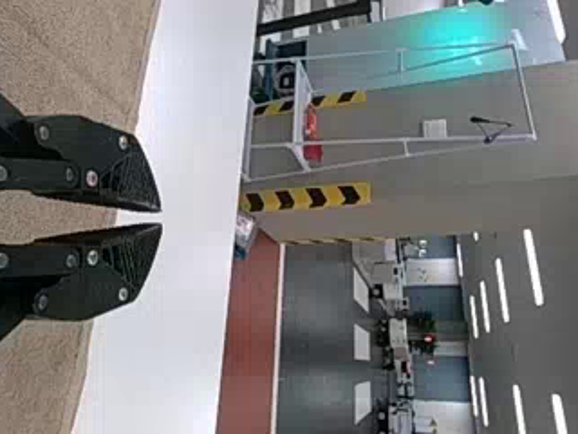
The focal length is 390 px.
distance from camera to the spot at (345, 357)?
I'd say 5.574 m.
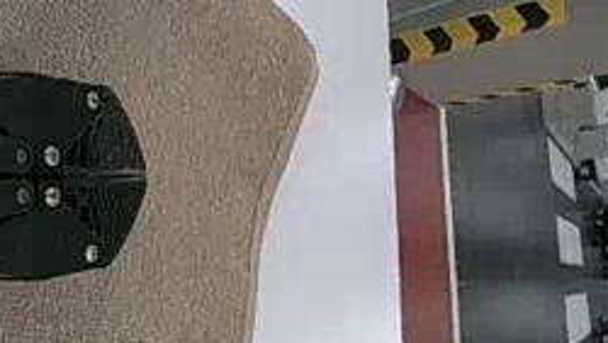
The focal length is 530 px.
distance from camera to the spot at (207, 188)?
I'd say 0.274 m.
